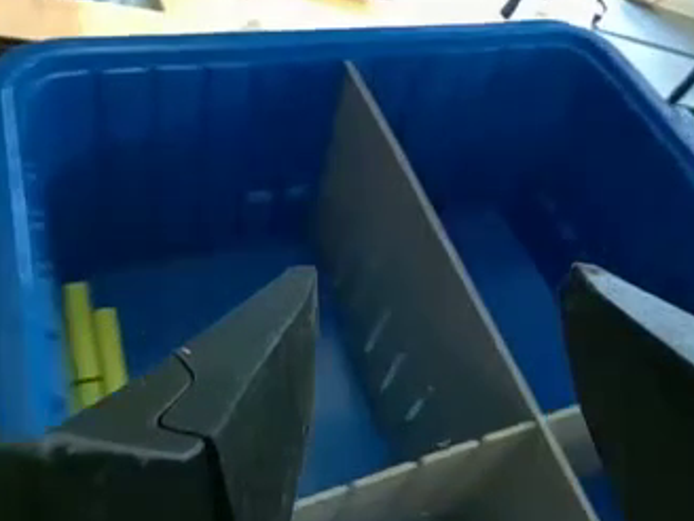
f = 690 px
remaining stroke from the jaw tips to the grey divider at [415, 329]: 10 in
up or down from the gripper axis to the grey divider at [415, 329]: down
